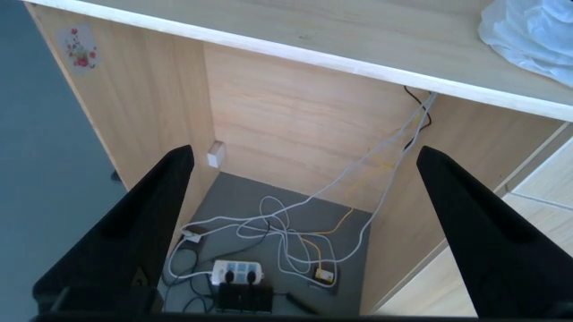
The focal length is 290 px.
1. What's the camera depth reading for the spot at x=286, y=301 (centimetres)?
It's 102.1cm away.
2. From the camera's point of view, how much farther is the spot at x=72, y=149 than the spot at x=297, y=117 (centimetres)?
Estimated 33.4cm.
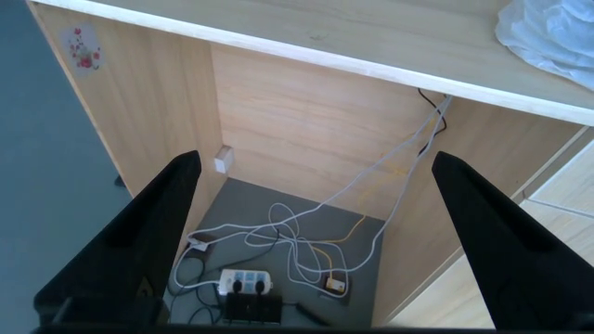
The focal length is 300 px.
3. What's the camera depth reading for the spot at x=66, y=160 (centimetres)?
It's 131.5cm away.
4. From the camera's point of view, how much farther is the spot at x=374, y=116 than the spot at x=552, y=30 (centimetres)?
Estimated 57.1cm.
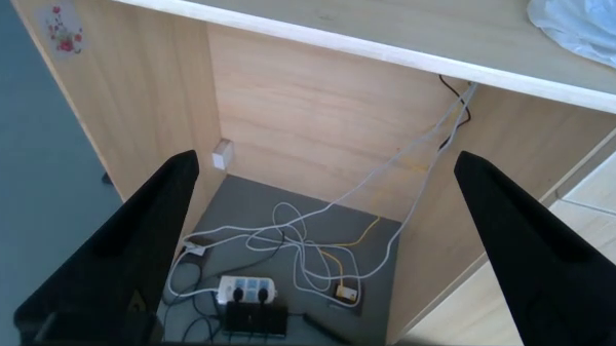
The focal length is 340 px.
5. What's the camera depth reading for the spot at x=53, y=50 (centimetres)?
It's 50.6cm away.
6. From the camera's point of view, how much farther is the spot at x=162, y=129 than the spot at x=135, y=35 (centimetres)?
Estimated 18.1cm.
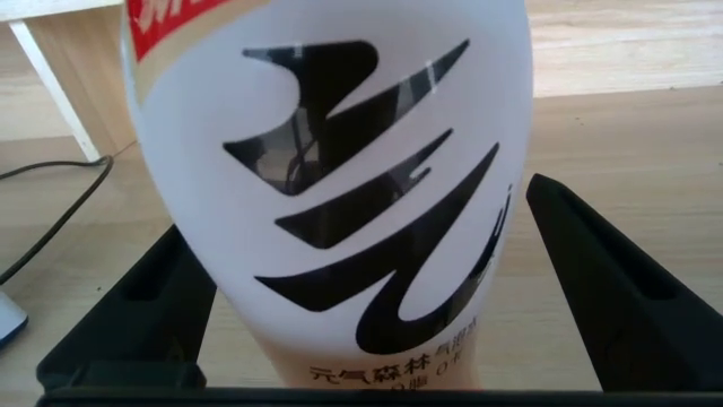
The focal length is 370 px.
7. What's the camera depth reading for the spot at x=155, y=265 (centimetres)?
It's 8.0cm away.
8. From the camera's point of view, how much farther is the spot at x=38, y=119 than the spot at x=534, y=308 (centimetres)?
Estimated 31.3cm.
